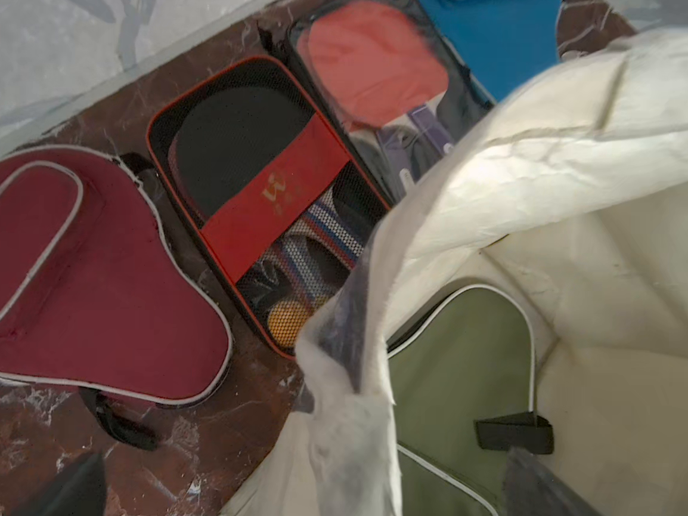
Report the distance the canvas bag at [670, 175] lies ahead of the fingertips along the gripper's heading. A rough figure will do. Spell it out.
ten centimetres

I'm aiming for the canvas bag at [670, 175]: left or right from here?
right

